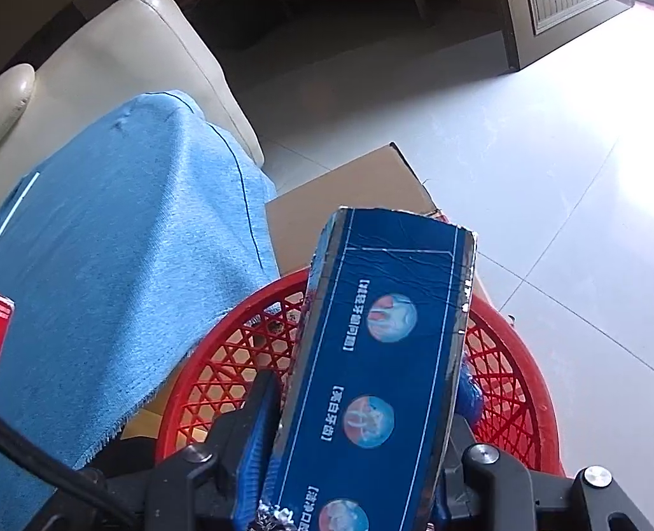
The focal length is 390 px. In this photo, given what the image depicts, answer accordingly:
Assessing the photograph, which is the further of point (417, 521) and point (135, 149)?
point (135, 149)

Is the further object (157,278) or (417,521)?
(157,278)

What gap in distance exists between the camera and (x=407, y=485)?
0.07m

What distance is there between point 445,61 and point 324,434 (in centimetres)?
152.2

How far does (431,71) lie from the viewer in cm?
128.8

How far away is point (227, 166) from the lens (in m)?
0.39

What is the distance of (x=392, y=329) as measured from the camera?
3.37 inches

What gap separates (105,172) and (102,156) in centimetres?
7.2

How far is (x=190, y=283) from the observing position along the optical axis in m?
0.28

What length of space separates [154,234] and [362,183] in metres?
0.27

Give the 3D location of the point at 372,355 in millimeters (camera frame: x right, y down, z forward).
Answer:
(10, 20, 85)

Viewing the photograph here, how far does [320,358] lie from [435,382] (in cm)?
2.7

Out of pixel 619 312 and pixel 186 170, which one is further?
pixel 619 312

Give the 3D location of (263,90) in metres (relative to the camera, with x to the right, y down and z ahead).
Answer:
(-0.314, -0.864, 1.777)

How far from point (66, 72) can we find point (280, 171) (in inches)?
31.55

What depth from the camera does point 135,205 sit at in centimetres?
32.2

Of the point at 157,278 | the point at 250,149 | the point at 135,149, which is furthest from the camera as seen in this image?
the point at 250,149

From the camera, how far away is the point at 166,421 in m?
0.23

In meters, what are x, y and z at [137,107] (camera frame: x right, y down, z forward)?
(-0.292, -0.244, 0.517)

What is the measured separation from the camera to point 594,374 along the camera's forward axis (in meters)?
0.58

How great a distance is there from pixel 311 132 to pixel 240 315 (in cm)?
123.1

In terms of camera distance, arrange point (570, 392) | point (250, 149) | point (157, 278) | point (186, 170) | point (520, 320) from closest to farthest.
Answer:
point (157, 278) < point (186, 170) < point (570, 392) < point (520, 320) < point (250, 149)

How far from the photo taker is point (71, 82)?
0.67 m
